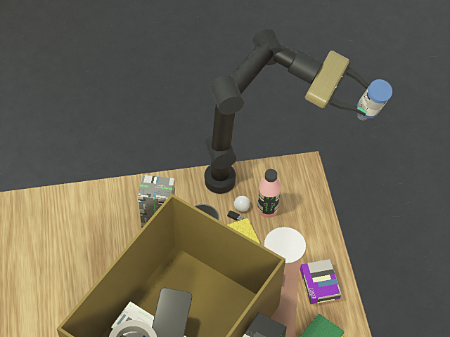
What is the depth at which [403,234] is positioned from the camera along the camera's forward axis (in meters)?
3.16

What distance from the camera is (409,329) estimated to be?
295.1 cm

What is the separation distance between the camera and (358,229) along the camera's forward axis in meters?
3.17

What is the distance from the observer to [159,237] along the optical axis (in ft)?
6.82

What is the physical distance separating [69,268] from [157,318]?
0.30 meters

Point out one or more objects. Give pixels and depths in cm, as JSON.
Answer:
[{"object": "bottle", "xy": [375, 98], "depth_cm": 215.4}, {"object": "coaster", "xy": [286, 243], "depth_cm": 220.5}]

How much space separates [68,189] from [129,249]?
41.4cm

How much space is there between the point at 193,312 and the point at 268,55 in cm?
64.5

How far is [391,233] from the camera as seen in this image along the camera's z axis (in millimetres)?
3165

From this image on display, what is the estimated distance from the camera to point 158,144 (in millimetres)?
3377

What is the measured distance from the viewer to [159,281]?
7.019ft

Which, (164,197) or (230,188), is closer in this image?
(164,197)

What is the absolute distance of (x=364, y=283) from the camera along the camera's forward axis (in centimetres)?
304.7

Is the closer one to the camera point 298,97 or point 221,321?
point 221,321

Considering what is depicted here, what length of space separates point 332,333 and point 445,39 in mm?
2021

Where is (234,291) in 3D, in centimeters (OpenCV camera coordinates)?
(2.2, 28.9, 212.9)

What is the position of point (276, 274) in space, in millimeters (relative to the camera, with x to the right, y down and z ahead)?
(110, 228, 1931)

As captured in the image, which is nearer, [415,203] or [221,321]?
[221,321]
